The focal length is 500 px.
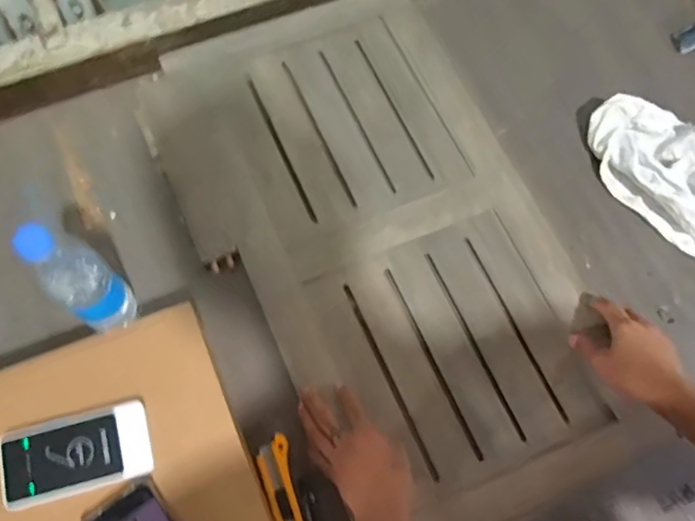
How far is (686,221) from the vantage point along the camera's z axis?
0.680 meters

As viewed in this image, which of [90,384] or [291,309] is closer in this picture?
[90,384]

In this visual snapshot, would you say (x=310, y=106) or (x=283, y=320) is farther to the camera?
(x=310, y=106)

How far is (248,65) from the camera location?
2.463 ft

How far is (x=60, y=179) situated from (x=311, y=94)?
37.1cm

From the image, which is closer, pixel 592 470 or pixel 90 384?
pixel 90 384

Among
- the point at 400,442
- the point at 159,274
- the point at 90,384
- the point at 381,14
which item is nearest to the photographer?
the point at 90,384

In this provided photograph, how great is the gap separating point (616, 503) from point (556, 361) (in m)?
0.169

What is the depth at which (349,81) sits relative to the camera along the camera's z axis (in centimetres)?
76.6

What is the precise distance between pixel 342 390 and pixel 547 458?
25.2 centimetres

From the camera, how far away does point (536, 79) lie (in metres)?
0.858

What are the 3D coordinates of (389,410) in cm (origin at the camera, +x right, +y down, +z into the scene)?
(4.8, 18.1, 57.9)

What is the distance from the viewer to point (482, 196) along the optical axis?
2.310 ft

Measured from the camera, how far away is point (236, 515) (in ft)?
1.481

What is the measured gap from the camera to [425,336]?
0.624 m

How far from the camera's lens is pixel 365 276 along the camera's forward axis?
644 mm

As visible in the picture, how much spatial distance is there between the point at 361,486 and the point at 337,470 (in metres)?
0.033

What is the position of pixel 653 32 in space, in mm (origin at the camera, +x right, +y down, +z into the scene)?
(454, -334, 845)

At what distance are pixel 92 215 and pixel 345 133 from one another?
1.196ft

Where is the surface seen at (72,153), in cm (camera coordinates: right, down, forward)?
(-38.7, -14.6, 68.8)

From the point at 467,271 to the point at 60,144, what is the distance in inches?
23.09

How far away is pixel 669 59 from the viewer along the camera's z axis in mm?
830

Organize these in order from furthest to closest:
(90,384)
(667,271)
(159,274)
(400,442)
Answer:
(667,271) > (159,274) > (400,442) > (90,384)
